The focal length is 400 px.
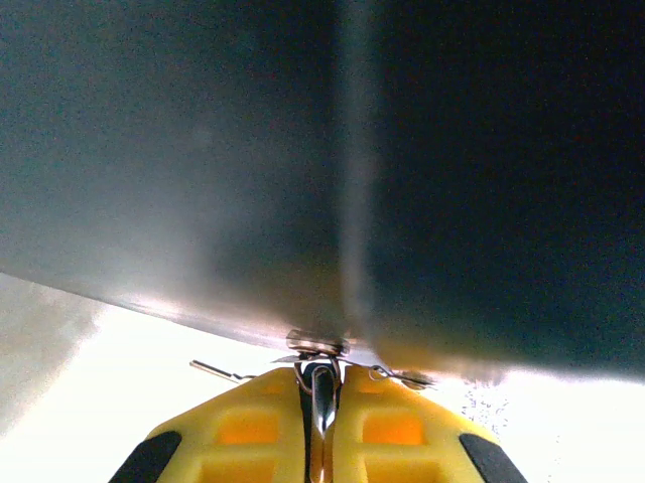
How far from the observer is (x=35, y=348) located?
0.085 meters

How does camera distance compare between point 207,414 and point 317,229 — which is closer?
point 317,229

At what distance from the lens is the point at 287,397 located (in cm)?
7.5

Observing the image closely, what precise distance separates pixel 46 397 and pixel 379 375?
7.6cm

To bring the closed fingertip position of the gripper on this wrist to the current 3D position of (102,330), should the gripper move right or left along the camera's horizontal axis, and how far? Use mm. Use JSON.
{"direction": "left", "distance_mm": 56}

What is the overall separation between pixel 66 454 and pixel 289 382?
6.5 cm

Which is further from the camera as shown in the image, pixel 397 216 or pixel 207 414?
pixel 207 414

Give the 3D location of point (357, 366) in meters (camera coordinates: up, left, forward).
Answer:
(-0.028, -0.009, 0.090)

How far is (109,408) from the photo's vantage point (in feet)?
0.362

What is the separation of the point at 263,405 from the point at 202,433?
0.042 feet

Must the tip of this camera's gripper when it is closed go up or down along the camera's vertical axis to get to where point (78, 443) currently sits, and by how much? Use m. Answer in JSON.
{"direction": "down", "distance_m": 0.017}

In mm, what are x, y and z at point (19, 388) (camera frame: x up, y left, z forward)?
(-31, 63, 83)

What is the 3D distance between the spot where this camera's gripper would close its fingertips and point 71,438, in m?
0.065

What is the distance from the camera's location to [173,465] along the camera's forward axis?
55mm

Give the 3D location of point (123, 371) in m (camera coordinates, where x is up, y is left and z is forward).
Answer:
(-0.036, 0.055, 0.113)

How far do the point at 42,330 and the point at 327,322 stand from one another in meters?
0.064

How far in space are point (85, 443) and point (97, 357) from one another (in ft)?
0.079

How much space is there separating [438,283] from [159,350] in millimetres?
105

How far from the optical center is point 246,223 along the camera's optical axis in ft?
0.154

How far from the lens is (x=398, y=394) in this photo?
7.6 cm

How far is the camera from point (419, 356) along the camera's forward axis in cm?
7.7

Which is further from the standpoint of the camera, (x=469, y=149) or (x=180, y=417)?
(x=180, y=417)

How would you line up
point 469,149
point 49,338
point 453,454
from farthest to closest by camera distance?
point 49,338, point 453,454, point 469,149

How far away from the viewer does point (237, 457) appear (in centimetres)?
5.8

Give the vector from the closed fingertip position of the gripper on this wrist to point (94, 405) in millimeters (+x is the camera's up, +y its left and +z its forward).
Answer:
(-9, 60, 11)

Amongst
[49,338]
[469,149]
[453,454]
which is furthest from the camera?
[49,338]

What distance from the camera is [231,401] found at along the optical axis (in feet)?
0.240
